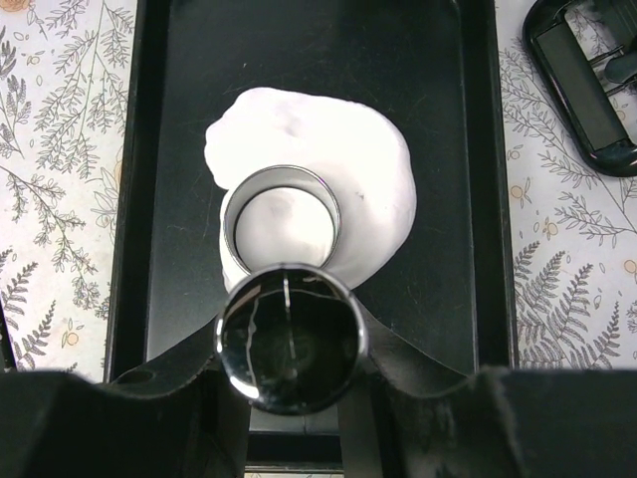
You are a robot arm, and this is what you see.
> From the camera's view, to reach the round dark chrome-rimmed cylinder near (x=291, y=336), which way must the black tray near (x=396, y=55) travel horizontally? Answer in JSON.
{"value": "left"}
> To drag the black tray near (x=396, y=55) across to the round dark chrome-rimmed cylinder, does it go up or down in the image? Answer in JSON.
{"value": "down"}
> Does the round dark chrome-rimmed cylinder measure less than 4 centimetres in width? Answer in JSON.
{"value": true}
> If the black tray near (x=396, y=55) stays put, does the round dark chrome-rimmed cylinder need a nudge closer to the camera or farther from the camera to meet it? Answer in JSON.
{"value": "farther"}
